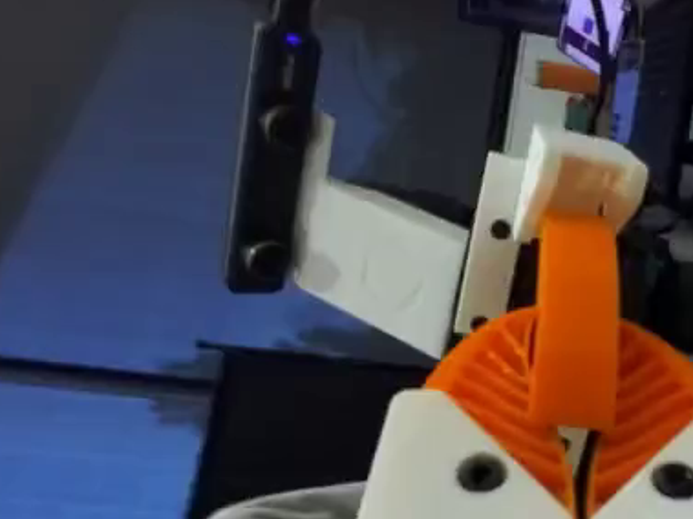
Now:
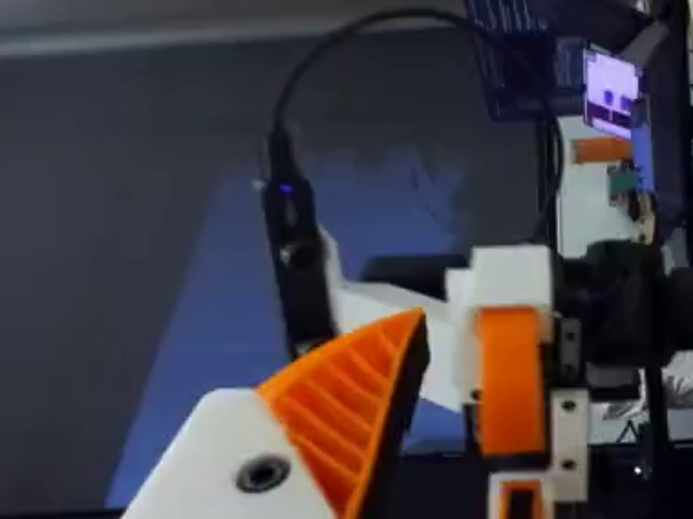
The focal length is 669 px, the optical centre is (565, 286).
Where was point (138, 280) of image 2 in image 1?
[20, 100]
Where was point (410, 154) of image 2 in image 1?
[360, 31]
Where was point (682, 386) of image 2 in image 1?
hidden
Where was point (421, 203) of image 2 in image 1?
[362, 88]
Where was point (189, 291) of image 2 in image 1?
[81, 126]
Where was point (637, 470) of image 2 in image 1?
hidden
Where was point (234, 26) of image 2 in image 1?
out of view
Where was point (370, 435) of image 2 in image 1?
on the gripper
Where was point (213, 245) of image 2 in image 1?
[117, 81]
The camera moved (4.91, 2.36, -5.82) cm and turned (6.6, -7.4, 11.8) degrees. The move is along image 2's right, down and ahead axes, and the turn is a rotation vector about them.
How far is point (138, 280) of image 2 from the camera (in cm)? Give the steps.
In image 1: (20, 100)
Lens distortion: small
With the camera's turn undone = (20, 100) rotated by (-6.6, 7.4, -11.8) degrees = (141, 287)
Parallax in y = 287 - 280 = 7 px, too small to triangulate
Depth by eye ~ 255.0 cm
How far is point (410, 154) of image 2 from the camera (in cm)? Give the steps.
In image 1: (360, 31)
Lens distortion: small
With the camera's turn undone = (360, 31) rotated by (-6.6, 7.4, -11.8) degrees = (419, 157)
Parallax in x = 419 - 410 = 9 px, too small to triangulate
Depth by eye ~ 276.9 cm
